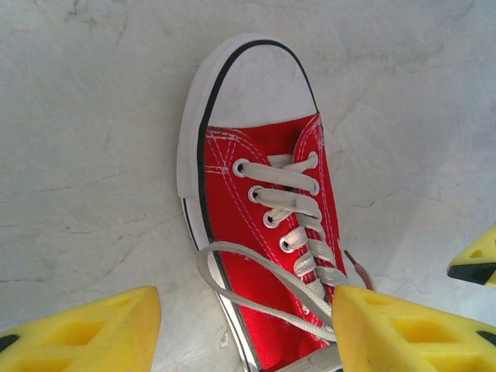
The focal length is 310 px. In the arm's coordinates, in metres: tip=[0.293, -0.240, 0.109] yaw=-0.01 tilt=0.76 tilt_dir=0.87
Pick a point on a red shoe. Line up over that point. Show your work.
Red shoe: at (240, 232)
Going straight down, the gripper lands at: (162, 264)
Error right in the image: about 0.032 m
Error up in the image: about 0.017 m
Image right, in the arm's axes = (cos(yaw), sin(yaw)) = (cos(-0.01), sin(-0.01)) = (1.000, -0.010)
Image up, in the arm's axes = (-sin(yaw), cos(yaw)) = (0.010, 1.000)
Move = error right * image right + error up * image up = 0.032 * (1.000, -0.010) + 0.017 * (0.010, 1.000) = (0.032, 0.017) m
Goal = tip + move = (0.293, -0.240) + (0.032, 0.017) = (0.325, -0.223) m
Length of the move = sqrt(0.032^2 + 0.017^2) = 0.036 m
Already lined up (within 0.02 m)? 0.036 >= 0.02, so no
